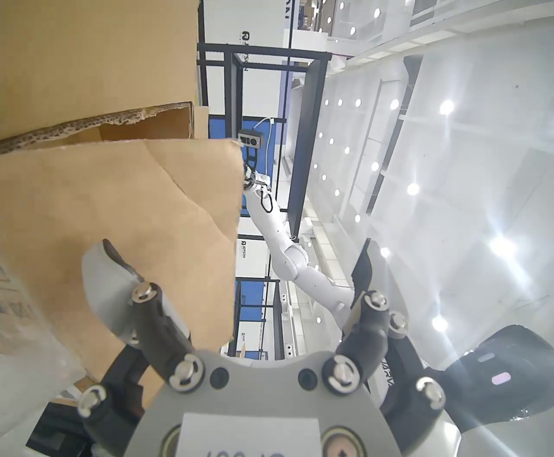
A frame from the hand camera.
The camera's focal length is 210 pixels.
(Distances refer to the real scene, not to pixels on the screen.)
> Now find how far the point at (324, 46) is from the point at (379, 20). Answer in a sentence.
Taking depth into account, the point at (379, 20) and the point at (324, 46) are 1402 mm apart.
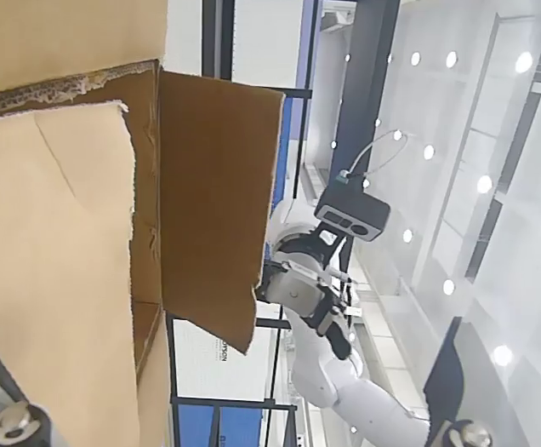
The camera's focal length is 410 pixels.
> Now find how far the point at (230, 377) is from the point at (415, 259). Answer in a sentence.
Taking depth into account, the point at (415, 259) and the point at (230, 377) are 3655 mm apart.
